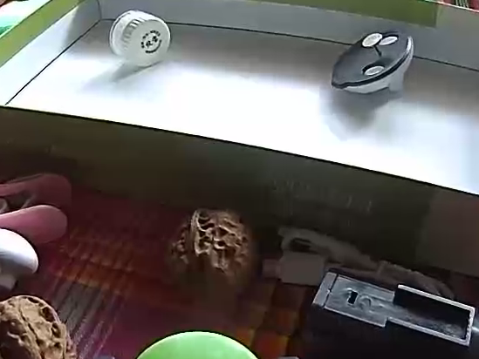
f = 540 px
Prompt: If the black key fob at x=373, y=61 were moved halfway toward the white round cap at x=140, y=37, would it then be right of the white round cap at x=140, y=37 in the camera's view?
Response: yes

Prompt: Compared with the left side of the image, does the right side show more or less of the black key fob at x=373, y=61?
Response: more

